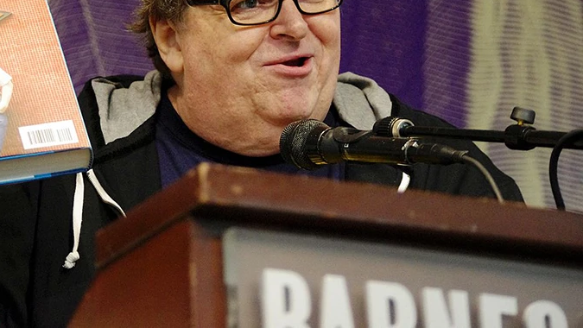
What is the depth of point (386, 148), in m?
4.397
